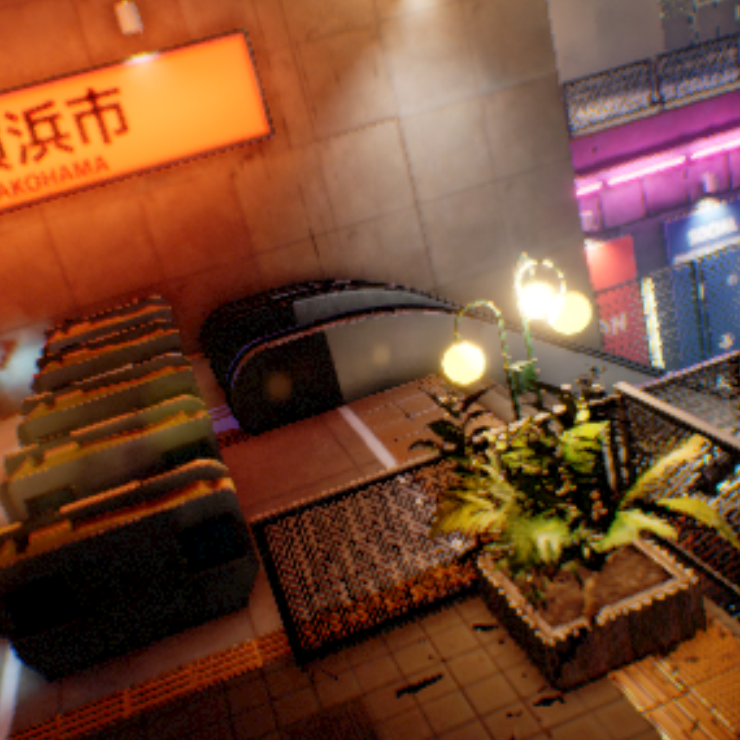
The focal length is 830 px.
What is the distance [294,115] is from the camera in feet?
44.2

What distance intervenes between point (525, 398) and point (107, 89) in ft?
25.3

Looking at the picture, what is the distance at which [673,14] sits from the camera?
138 ft

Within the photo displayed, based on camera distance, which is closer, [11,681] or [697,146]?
[11,681]

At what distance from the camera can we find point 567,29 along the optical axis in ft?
133

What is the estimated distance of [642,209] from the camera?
20.6 m

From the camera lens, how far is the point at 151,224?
1327cm

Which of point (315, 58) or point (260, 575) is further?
point (315, 58)

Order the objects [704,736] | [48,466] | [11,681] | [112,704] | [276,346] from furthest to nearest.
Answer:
[276,346], [48,466], [11,681], [112,704], [704,736]

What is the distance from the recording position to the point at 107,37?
12363mm

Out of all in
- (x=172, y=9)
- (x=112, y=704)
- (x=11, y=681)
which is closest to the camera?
(x=112, y=704)

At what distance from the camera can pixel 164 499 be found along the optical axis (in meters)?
6.43

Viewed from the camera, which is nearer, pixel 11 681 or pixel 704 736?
pixel 704 736

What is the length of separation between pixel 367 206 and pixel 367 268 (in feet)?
3.52

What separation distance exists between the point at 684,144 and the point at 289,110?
37.7 ft

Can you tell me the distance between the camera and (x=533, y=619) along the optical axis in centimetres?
511

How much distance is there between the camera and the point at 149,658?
21.0 ft

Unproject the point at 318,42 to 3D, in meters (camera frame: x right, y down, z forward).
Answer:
(-0.86, -5.24, 13.29)

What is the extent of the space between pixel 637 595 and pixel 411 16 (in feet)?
36.6

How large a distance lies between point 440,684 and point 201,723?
1.65 metres

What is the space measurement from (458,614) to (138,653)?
8.35 feet

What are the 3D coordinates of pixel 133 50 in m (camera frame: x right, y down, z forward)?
(-3.63, -4.86, 12.52)

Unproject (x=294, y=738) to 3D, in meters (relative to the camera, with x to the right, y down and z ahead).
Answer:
(-0.49, 2.34, 5.26)
